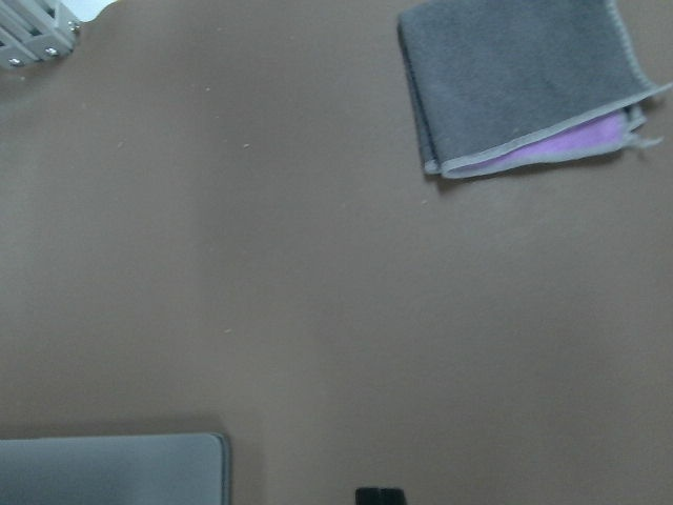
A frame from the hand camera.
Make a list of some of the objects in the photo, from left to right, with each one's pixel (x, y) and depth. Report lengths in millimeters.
- gray laptop: [192, 468], 276 mm
- gray folded cloth: [496, 85], 294 mm

